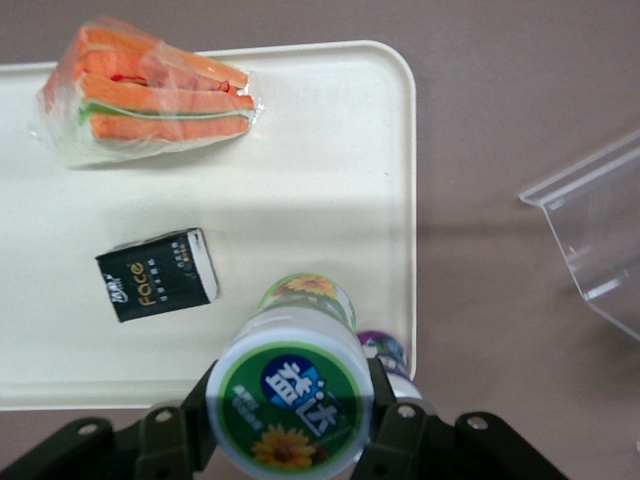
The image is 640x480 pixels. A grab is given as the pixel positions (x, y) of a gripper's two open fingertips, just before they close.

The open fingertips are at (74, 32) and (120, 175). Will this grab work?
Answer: Yes

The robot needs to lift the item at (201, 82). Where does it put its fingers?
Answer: [[71, 25], [124, 181]]

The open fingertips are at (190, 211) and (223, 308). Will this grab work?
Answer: Yes

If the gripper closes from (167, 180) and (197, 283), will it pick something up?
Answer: No

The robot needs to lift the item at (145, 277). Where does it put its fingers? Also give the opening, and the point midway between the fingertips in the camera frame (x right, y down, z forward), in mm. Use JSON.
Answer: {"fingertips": [[149, 224], [180, 315]], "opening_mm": 75, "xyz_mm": [-121, 23, 293]}

